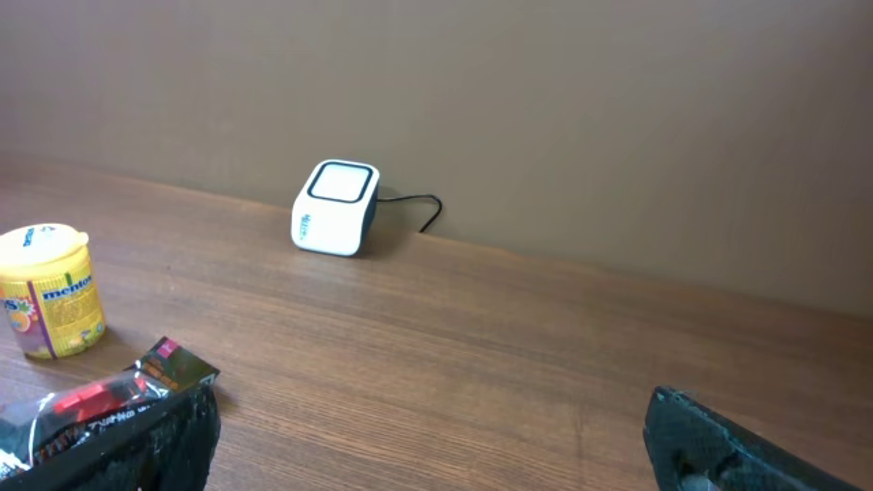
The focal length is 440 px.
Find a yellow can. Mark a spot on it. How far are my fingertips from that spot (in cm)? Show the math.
Where the fingertips would meet: at (431, 406), depth ≈ 9.5 cm
Yellow can: at (47, 277), depth ≈ 31.5 cm
Ahead = object depth − fingertip depth = 31.5 − 9.5 = 22.0 cm
Right of the fingertips ≈ -27.7 cm
Down from the fingertips ≈ -1.1 cm
Straight-line distance = √(ahead² + right² + down²) = √(22.0² + (-27.7)² + (-1.1)²) = 35.4 cm
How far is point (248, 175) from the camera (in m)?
0.689
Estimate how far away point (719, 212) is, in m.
0.573
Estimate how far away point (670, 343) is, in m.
0.471
